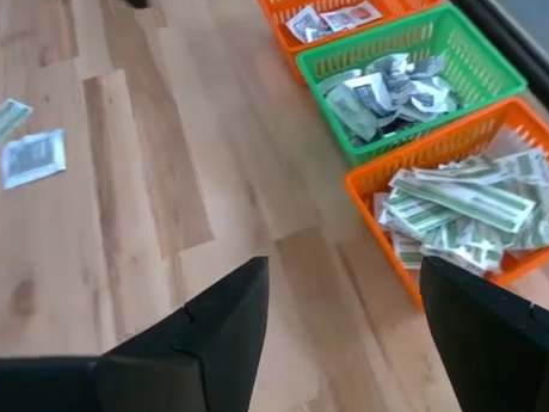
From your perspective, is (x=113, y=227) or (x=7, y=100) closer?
(x=113, y=227)

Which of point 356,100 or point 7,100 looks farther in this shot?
point 7,100

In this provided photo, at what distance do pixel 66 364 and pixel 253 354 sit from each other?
0.188ft

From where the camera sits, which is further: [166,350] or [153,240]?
[153,240]

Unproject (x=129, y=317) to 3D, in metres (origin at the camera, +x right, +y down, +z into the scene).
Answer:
(-0.107, 0.083, 0.299)

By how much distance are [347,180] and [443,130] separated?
8.0cm

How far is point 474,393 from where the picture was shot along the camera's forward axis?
0.07 meters

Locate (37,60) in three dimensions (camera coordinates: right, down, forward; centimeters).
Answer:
(-25.9, -16.0, 44.9)

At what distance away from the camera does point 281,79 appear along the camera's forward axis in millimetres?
388

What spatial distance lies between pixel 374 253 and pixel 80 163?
278 mm

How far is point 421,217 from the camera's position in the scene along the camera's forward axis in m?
0.24

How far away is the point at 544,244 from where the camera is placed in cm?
22.6

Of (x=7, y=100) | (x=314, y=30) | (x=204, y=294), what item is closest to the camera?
(x=204, y=294)

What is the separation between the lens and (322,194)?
12.69 inches

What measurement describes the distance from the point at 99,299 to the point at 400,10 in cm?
38.8

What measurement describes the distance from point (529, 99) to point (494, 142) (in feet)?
0.28

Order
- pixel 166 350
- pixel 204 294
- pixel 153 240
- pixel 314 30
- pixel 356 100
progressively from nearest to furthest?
pixel 166 350, pixel 204 294, pixel 356 100, pixel 153 240, pixel 314 30

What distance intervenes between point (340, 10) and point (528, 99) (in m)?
0.21

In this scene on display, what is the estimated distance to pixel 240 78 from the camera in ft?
1.30

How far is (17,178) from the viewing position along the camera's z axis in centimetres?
37.3

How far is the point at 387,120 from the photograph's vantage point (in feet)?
0.96

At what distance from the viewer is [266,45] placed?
41.4 centimetres

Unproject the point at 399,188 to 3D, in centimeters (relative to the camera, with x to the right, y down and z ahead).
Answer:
(8.8, -1.3, 26.5)
